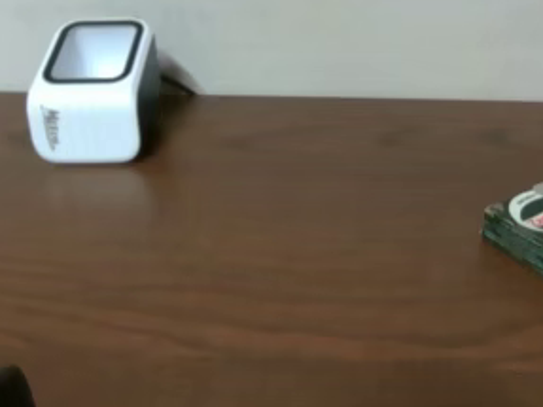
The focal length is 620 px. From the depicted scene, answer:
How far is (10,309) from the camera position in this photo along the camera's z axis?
1.242 ft

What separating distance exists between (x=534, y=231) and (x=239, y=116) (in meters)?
0.32

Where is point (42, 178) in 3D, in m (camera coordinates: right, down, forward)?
(-0.182, -0.020, 0.512)

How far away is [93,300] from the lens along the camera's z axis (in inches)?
14.94

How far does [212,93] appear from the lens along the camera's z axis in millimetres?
641

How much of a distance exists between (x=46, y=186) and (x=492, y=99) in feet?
1.37

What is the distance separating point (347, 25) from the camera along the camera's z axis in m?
0.58

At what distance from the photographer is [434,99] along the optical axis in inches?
23.78

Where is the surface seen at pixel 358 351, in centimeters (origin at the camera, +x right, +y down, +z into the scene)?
(4.7, 7.9, 32.7)

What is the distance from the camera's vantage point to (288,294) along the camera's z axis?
37.1cm

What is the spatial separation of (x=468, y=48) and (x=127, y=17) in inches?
13.08

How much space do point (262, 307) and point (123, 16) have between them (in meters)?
0.38

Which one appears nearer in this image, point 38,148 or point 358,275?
point 358,275

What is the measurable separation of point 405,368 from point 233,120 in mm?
334

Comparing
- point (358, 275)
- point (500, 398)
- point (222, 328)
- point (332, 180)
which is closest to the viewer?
point (500, 398)

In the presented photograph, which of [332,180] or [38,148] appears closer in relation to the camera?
[332,180]

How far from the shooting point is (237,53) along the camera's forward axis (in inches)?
24.16

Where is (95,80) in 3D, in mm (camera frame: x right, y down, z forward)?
(-139, -99, 506)

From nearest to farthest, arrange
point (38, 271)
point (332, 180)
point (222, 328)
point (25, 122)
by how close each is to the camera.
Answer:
point (222, 328)
point (38, 271)
point (332, 180)
point (25, 122)

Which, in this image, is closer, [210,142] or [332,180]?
[332,180]

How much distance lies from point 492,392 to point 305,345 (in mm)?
100

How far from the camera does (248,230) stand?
430 mm

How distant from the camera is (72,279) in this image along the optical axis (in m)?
0.40
